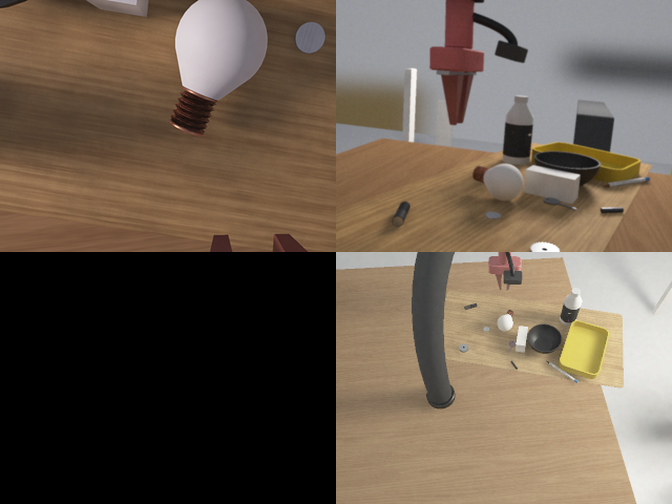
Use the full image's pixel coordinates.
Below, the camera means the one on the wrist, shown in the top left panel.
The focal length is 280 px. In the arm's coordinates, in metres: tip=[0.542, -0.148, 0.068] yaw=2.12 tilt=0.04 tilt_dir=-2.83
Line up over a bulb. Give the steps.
Bulb: pixel (215, 56)
Where the gripper would land: (221, 158)
Error right in the picture ≈ -0.010 m
Error up in the picture ≈ 0.077 m
Picture right, in the arm's axes = (cos(yaw), sin(yaw)) = (cos(2.12), sin(2.12)) = (-0.522, 0.853)
Picture up, in the arm's axes = (-sin(yaw), cos(yaw)) = (-0.853, -0.522)
Move = error right × picture right + error up × picture up = -0.010 × (-0.522, 0.853) + 0.077 × (-0.853, -0.522) = (-0.060, -0.049) m
Goal = tip + move = (0.542, -0.148) + (-0.060, -0.049) = (0.482, -0.197) m
Length of the move = √((-0.060)² + (-0.049)²) = 0.077 m
Lined up already (within 0.02 m)? 0.077 ≥ 0.02, so no
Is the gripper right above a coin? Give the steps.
Coin: pixel (309, 37)
Where the gripper would land: (221, 158)
Error right in the picture ≈ 0.064 m
Error up in the picture ≈ 0.092 m
Picture right, in the arm's axes = (cos(yaw), sin(yaw)) = (cos(2.12), sin(2.12)) = (-0.522, 0.853)
Picture up, in the arm's axes = (-sin(yaw), cos(yaw)) = (-0.853, -0.522)
Move = error right × picture right + error up × picture up = 0.064 × (-0.522, 0.853) + 0.092 × (-0.853, -0.522) = (-0.112, 0.007) m
Goal = tip + move = (0.542, -0.148) + (-0.112, 0.007) = (0.430, -0.141) m
Length of the move = √((-0.112)² + 0.007²) = 0.112 m
Lined up (within 0.02 m)? 0.112 ≥ 0.02, so no
